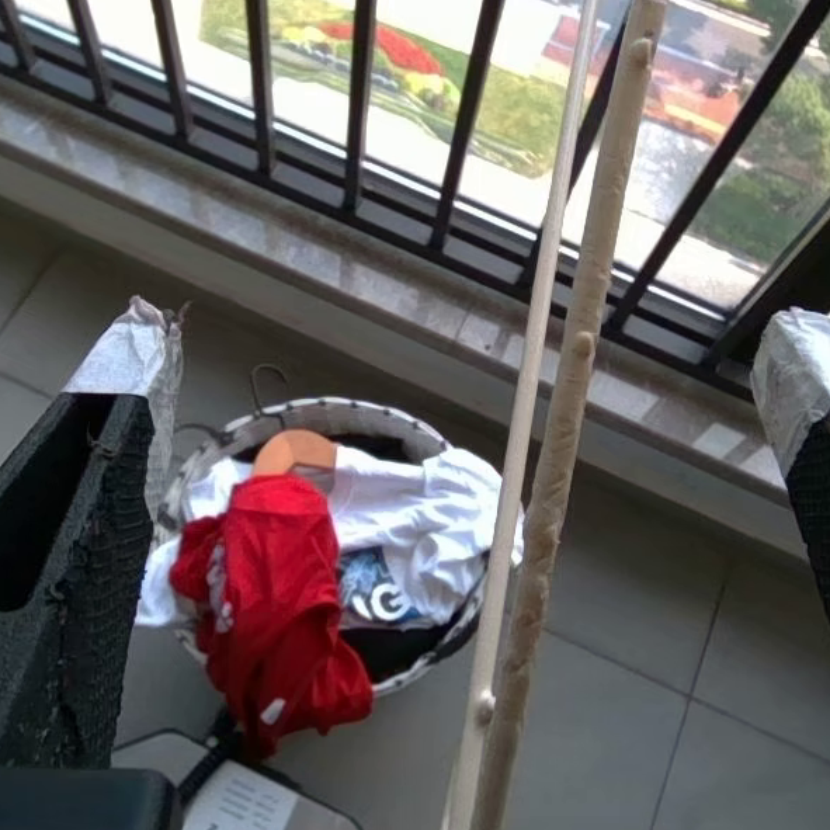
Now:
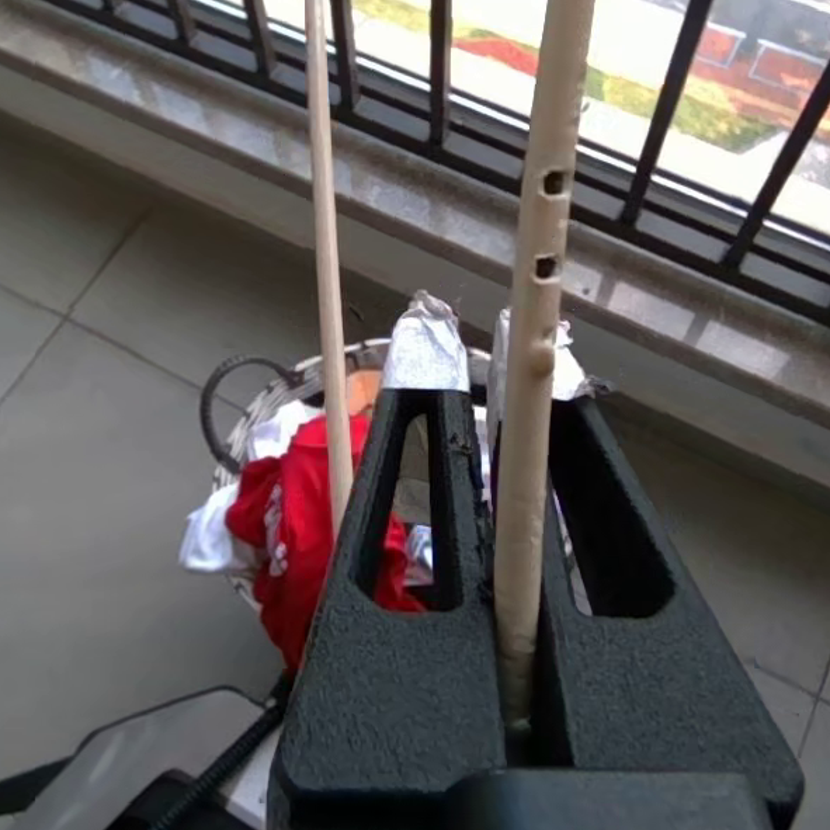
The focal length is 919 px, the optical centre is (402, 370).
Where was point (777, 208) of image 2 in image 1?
[660, 275]
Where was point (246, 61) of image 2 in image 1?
[164, 124]
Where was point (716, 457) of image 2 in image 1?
[601, 485]
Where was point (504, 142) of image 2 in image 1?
[413, 209]
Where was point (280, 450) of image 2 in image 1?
[217, 509]
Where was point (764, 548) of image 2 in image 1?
[643, 566]
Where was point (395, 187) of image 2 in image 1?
[310, 247]
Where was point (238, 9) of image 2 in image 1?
[157, 71]
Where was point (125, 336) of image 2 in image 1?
[41, 380]
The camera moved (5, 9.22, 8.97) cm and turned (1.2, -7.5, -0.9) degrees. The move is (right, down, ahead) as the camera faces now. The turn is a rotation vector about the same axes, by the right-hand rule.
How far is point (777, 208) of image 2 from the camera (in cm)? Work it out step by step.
In image 1: (660, 275)
Lens distortion: small
With the camera's turn undone = (660, 275) rotated by (-1.2, 7.5, 0.9) degrees = (796, 296)
Disparity in y = 296 − 208 = 88 px
Pixels from centre = 296 − 370 = -74 px
Depth = (focal length × move down − pixels from centre × move ahead) ÷ disparity = (919 × 9.22 − (-74) × 8.97) ÷ 88 = (8473.18 − (-663.78)) ÷ 88 = 9136.96 ÷ 88 = 103.8 cm
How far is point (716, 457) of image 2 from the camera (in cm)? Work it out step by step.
In image 1: (601, 485)
Lens distortion: small
With the camera's turn undone = (601, 485) rotated by (-1.2, 7.5, 0.9) degrees = (730, 514)
Disparity in y = 514 − 457 = 57 px
Pixels from centre = 514 − 370 = 144 px
Depth = (focal length × move down − pixels from centre × move ahead) ÷ disparity = (919 × 9.22 − 144 × 8.97) ÷ 57 = (8473.18 − 1291.68) ÷ 57 = 7181.5 ÷ 57 = 126.0 cm
